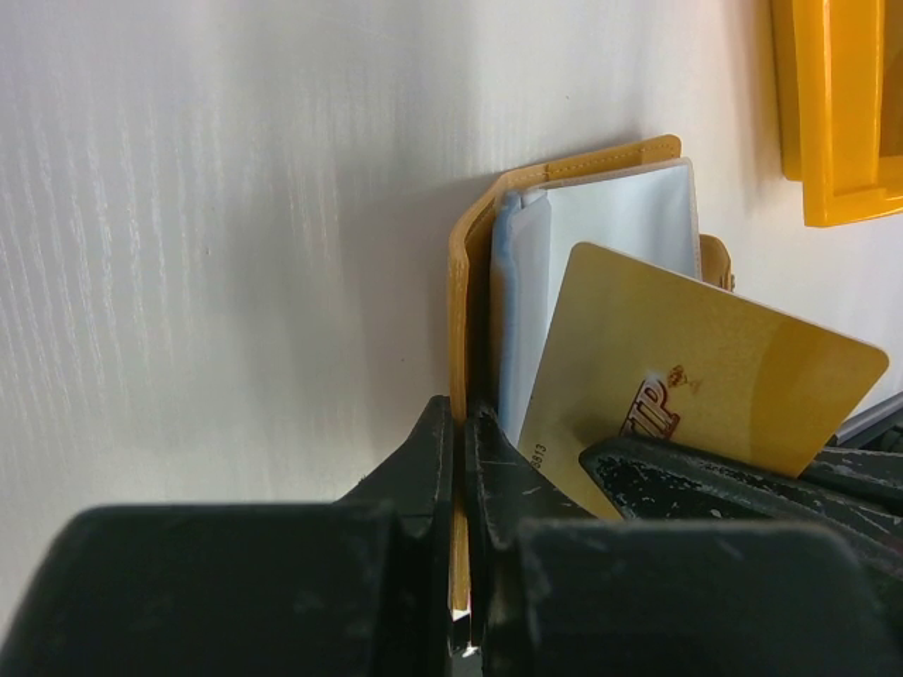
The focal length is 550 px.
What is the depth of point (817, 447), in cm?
10.3
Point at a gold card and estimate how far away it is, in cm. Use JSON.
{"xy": [653, 353], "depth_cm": 11.1}
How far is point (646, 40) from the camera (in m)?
0.197
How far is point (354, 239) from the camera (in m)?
0.157
